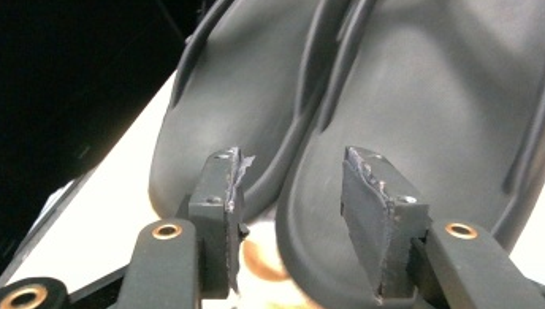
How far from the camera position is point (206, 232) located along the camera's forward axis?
74mm

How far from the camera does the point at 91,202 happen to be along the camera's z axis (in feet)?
1.493

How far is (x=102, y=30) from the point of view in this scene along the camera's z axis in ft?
3.921

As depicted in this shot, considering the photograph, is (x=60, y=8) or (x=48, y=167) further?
(x=48, y=167)

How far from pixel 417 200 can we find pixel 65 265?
45.4 centimetres

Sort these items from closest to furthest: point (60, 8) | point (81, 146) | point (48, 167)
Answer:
point (60, 8), point (48, 167), point (81, 146)

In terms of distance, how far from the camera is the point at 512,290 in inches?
2.22

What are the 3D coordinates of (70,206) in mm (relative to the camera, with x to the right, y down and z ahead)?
(-275, 71, 461)

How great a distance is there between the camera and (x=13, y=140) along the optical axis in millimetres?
1056

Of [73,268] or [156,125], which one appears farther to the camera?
[156,125]

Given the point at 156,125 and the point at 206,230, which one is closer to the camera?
the point at 206,230

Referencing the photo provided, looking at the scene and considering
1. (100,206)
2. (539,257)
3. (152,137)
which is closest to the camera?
(539,257)

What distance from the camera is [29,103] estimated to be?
1064 mm

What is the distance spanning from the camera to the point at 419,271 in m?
0.073

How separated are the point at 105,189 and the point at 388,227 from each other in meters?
0.461

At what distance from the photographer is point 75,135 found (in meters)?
1.223

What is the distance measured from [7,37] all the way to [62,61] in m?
0.164

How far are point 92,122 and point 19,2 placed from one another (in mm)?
439

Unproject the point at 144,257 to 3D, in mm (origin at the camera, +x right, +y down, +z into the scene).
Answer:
(-23, 19, 62)

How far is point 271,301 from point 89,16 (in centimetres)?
119.6

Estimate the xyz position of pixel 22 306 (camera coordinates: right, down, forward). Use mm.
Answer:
(-40, 25, 54)

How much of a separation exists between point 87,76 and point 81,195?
89.5 cm

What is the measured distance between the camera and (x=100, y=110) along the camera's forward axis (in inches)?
50.29
